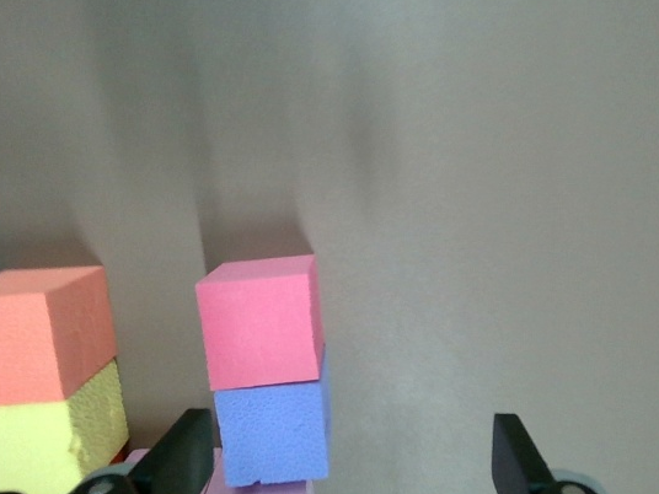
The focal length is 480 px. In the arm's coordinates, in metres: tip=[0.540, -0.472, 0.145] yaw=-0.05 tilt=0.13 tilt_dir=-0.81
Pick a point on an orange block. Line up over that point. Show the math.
Orange block: at (51, 331)
Where the gripper would land: (345, 309)
Error right in the picture ≈ -0.152 m
Error up in the picture ≈ 0.012 m (as if seen from straight overhead; perspective puts the point's pixel below the landing spot)
Picture right, in the arm's axes = (cos(yaw), sin(yaw)) = (cos(-0.05), sin(-0.05)) = (0.999, -0.050)
Picture up, in the arm's axes = (-sin(yaw), cos(yaw)) = (0.050, 0.999)
Move = error right × picture right + error up × picture up = -0.152 × (0.999, -0.050) + 0.012 × (0.050, 0.999) = (-0.151, 0.020) m
Target = tip + move = (0.540, -0.472) + (-0.151, 0.020) = (0.389, -0.452) m
Length of the move = √((-0.151)² + 0.020²) = 0.152 m
Already lined up (within 0.02 m)? 0.152 ≥ 0.02, so no
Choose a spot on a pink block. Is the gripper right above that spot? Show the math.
Pink block: at (258, 304)
Where the gripper would land: (345, 309)
Error right in the picture ≈ -0.045 m
Error up in the picture ≈ 0.023 m
Picture right, in the arm's axes = (cos(yaw), sin(yaw)) = (cos(-0.05), sin(-0.05)) = (0.999, -0.050)
Picture up, in the arm's axes = (-sin(yaw), cos(yaw)) = (0.050, 0.999)
Move = error right × picture right + error up × picture up = -0.045 × (0.999, -0.050) + 0.023 × (0.050, 0.999) = (-0.044, 0.025) m
Target = tip + move = (0.540, -0.472) + (-0.044, 0.025) = (0.496, -0.447) m
Length of the move = √((-0.044)² + 0.025²) = 0.051 m
Lined up (within 0.02 m)? 0.051 ≥ 0.02, so no
